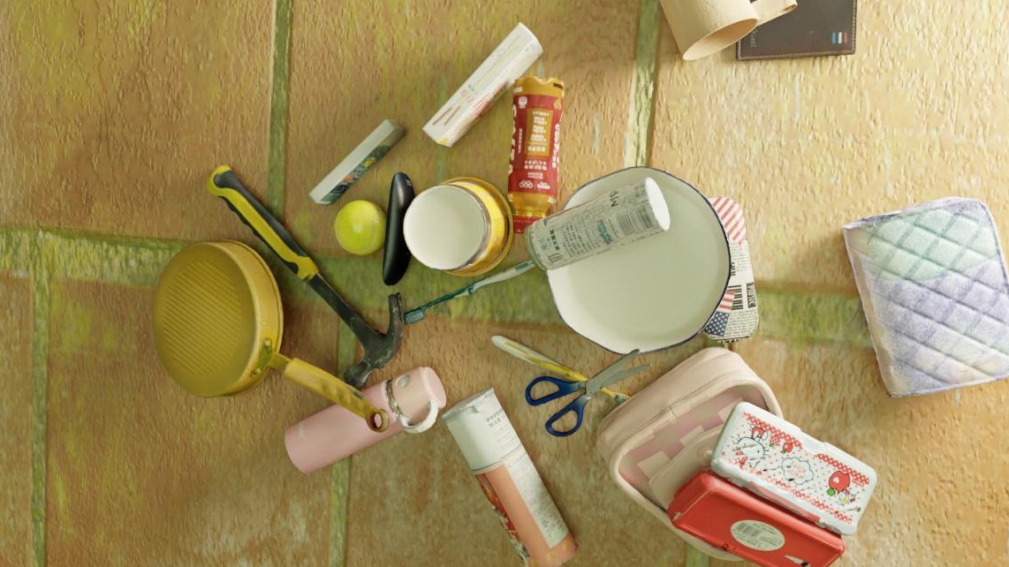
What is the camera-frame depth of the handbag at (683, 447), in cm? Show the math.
Edge pixels: (596, 446), (738, 557)
Physical span across the line of sight ≈ 20.1 cm
Apparent span = √((738 − 596)² + (557 − 446)²) = 180 px
Focal length ≈ 810 px
Depth = focal length × physical span / apparent span = 810 × 20.1 / 180 = 90.5 cm
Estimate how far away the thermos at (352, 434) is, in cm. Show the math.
Edge pixels: (287, 451), (444, 389)
Physical span across the line of sight ≈ 20.5 cm
Apparent span = √((444 − 287)² + (451 − 389)²) = 169 px
Depth = focal length × physical span / apparent span = 810 × 20.5 / 169 = 98.3 cm
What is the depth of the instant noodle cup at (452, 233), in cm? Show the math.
Edge pixels: (403, 228), (513, 228)
Physical span across the line of sight ≈ 12.5 cm
Apparent span = 513 − 403 = 110 px
Depth = focal length × physical span / apparent span = 810 × 12.5 / 110 = 92.0 cm
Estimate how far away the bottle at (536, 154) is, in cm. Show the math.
Edge pixels: (531, 76), (522, 232)
Physical span across the line of sight ≈ 17.8 cm
Apparent span = √((531 − 522)² + (232 − 76)²) = 156 px
Depth = focal length × physical span / apparent span = 810 × 17.8 / 156 = 92.4 cm
